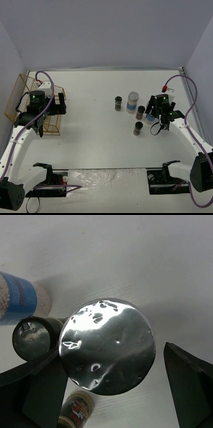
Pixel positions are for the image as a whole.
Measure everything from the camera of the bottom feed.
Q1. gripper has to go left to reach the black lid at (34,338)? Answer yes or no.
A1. Yes

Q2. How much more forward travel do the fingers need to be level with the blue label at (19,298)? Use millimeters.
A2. 65

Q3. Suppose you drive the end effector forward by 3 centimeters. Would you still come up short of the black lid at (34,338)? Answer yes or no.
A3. No

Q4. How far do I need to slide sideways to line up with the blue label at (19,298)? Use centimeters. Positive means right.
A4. -10.3

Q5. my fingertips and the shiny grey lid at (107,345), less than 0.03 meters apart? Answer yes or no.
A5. No

